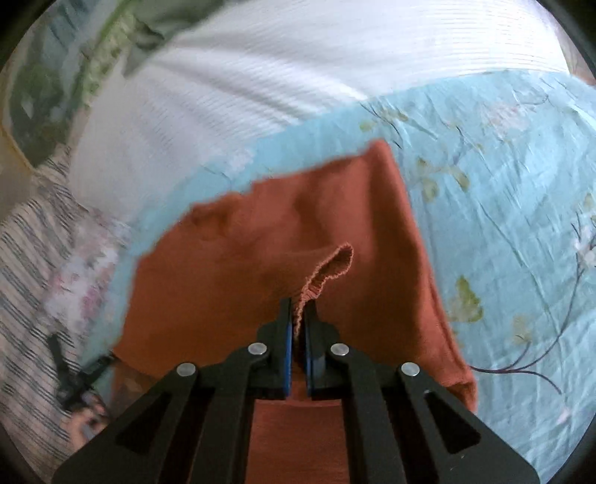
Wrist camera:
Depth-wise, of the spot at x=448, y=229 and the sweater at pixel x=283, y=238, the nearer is the spot at x=448, y=229.
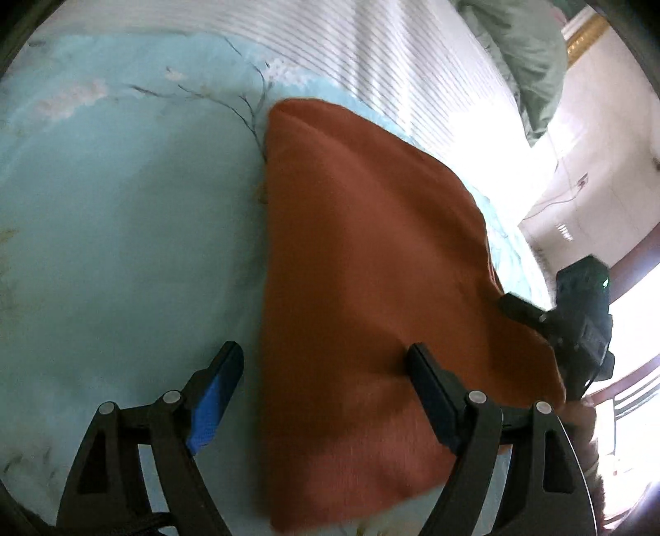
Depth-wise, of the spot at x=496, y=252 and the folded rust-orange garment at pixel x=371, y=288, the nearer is the folded rust-orange garment at pixel x=371, y=288.
